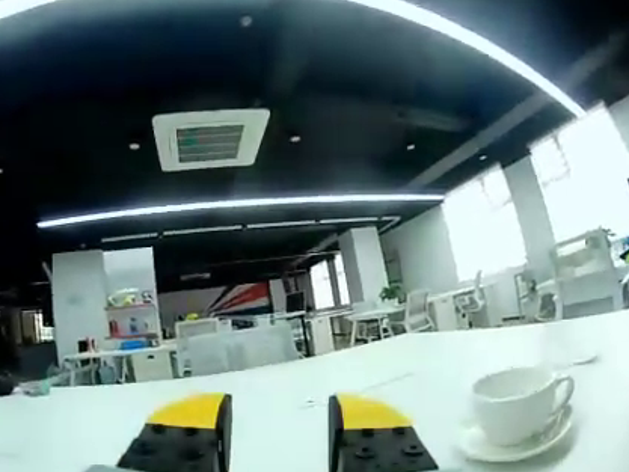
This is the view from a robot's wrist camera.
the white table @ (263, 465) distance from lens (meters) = 0.31
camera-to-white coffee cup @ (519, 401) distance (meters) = 0.22
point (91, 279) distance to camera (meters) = 3.86
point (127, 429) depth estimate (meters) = 0.43
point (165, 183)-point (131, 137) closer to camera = point (131, 137)
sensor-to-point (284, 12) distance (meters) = 1.81
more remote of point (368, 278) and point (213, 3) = point (368, 278)
